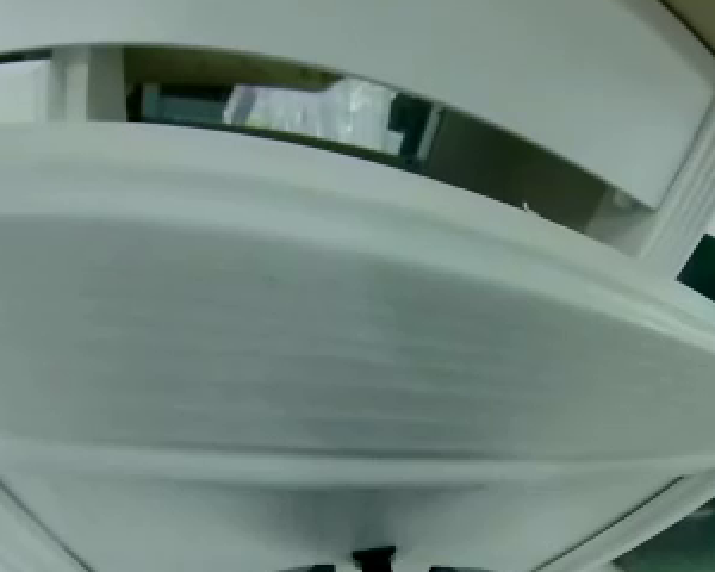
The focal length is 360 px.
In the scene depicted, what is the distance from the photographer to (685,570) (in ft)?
1.53

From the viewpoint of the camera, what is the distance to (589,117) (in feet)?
0.50

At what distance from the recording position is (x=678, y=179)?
166mm

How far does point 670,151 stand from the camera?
161 millimetres

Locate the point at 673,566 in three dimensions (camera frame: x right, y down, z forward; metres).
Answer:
(0.759, 0.598, 0.492)

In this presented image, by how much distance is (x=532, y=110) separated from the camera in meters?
0.15

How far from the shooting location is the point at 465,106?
0.15m

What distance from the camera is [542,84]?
0.15 meters

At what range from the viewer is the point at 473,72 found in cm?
14.3

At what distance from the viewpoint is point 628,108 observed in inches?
5.94
